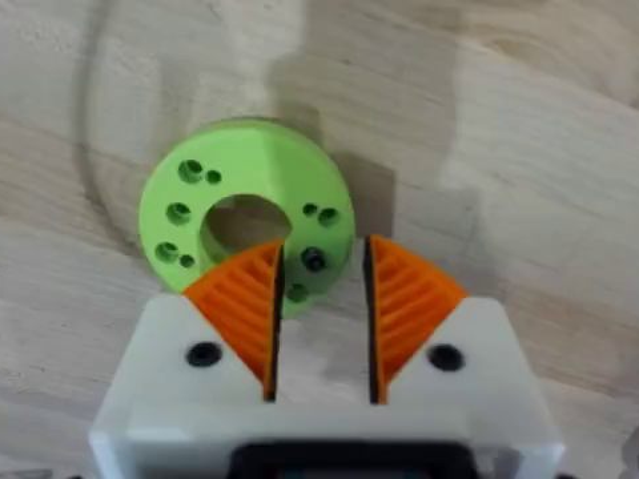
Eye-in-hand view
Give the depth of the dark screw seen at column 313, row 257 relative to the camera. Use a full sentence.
In this image, the depth of the dark screw seen at column 313, row 257 is roughly 21.4 centimetres.
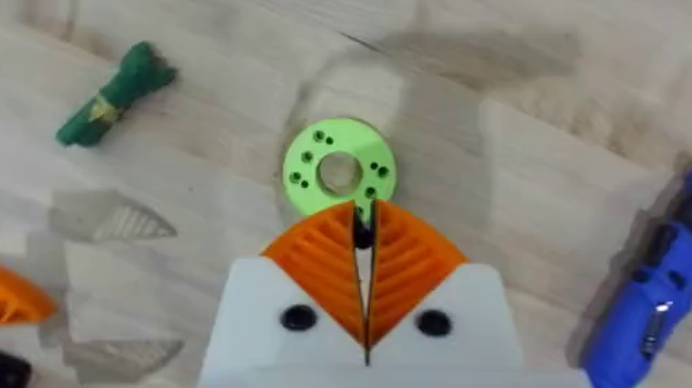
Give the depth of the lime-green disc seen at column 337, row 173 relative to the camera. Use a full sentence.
In this image, the depth of the lime-green disc seen at column 337, row 173 is roughly 40.6 centimetres.
